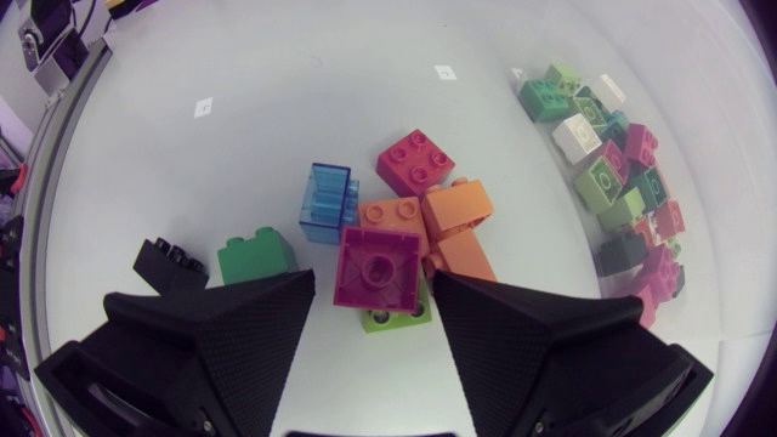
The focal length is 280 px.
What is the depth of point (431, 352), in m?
0.129
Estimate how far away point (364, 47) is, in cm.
21.2
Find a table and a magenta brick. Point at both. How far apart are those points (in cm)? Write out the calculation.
Table: pixel (304, 73), depth ≈ 19.5 cm
Magenta brick: pixel (378, 267), depth ≈ 10.9 cm
Difference in the image plane ≈ 14.1 cm
Depth difference = 19.5 - 10.9 = 8.6 cm
Straight-line distance = √(difference in the image plane² + depth difference²) = √(14.1² + 8.6²) = 16.5 cm
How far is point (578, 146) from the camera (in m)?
0.152
